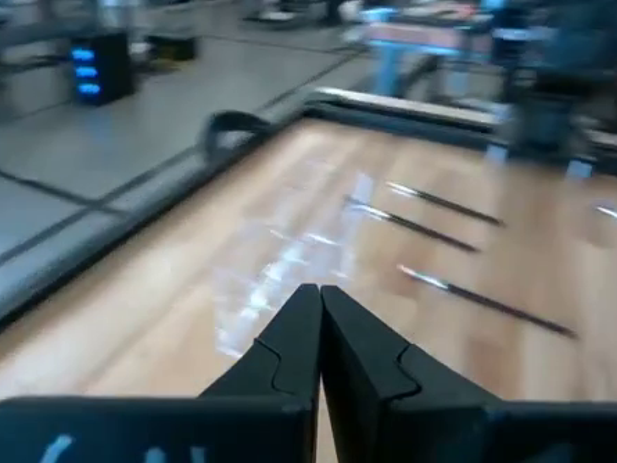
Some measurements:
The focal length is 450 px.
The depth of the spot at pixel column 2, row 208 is 201 cm.
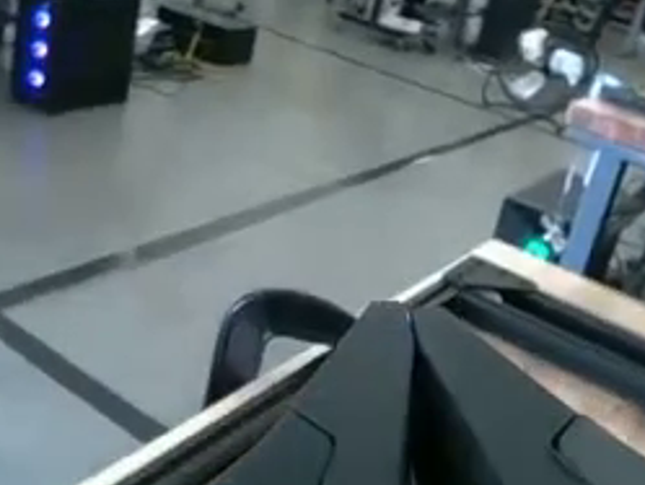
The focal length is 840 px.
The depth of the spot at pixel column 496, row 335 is 64 cm.
